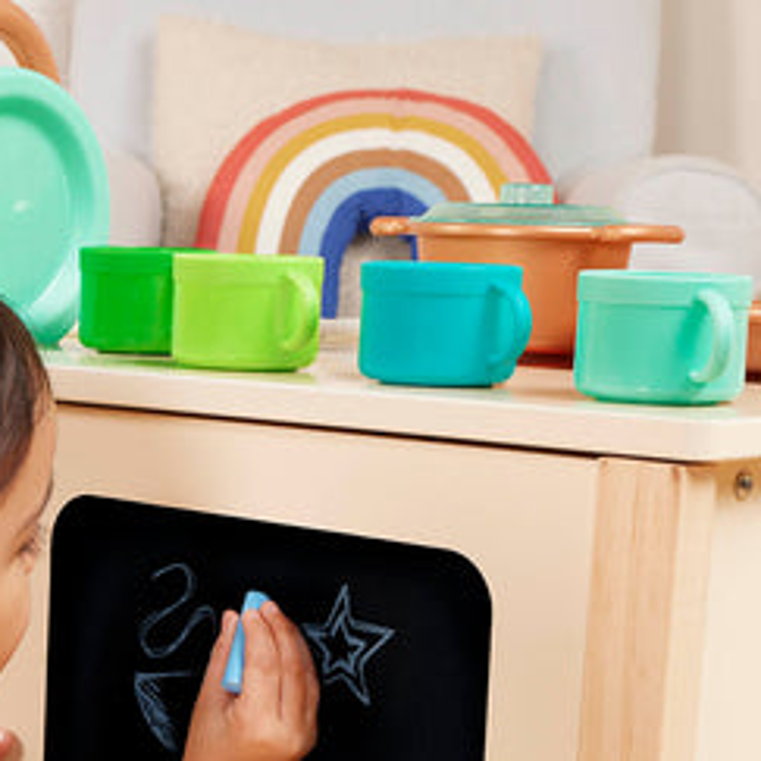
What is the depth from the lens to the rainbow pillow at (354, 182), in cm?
329.9
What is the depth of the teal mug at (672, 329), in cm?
176.3
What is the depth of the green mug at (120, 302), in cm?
197.6
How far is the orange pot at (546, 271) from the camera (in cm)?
198.7
